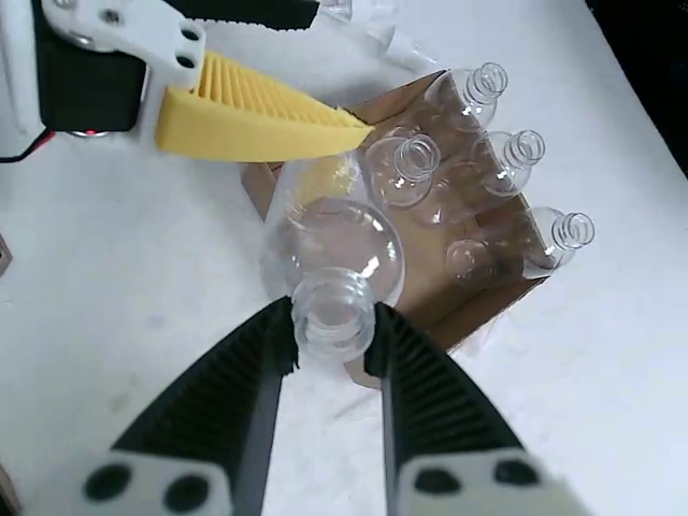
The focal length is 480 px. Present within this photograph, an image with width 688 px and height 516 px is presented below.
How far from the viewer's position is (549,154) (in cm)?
42.2

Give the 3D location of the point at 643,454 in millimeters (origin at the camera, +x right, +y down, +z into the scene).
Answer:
(233, 159, 394)

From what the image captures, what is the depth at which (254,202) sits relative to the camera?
0.329 m

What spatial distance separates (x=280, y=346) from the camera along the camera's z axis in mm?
121

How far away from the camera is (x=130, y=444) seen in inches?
3.24

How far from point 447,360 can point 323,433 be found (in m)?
0.230

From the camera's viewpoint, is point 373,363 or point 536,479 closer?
point 536,479

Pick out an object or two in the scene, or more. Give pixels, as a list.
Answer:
- bottle (332, 253)

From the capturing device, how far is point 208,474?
0.075 metres

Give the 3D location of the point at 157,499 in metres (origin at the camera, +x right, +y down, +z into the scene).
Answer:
(-0.029, 0.035, 0.070)

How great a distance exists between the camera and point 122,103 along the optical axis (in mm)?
134

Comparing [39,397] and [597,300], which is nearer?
[39,397]

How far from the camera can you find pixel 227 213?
327 mm

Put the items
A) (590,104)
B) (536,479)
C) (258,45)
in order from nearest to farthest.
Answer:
(536,479)
(258,45)
(590,104)

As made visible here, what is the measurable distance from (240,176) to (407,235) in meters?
0.128

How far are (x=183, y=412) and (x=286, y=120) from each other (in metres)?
0.092

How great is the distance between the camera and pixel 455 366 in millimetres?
109

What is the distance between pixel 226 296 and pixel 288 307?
0.650 feet
